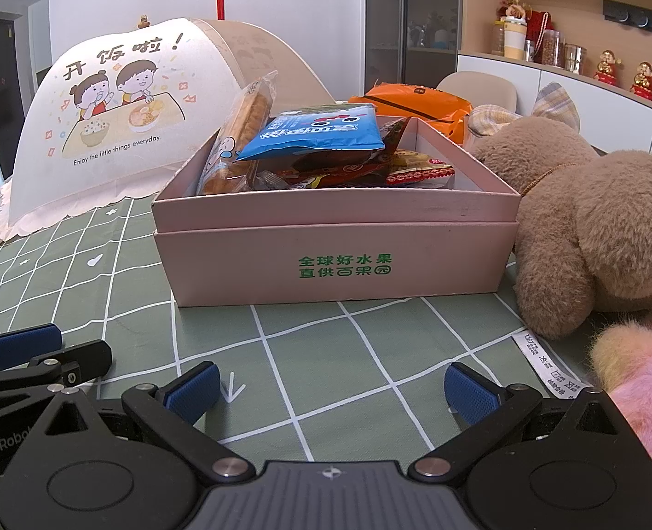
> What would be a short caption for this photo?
Box of packaged snacks on a table
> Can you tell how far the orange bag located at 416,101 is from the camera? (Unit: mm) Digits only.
358
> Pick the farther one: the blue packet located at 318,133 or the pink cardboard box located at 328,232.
blue packet
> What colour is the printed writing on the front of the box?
The writing on the front of the box is green.
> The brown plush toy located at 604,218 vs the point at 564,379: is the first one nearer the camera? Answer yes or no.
Yes.
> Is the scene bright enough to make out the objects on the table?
Yes, the scene is evenly lit and the objects on the table are easy to make out.
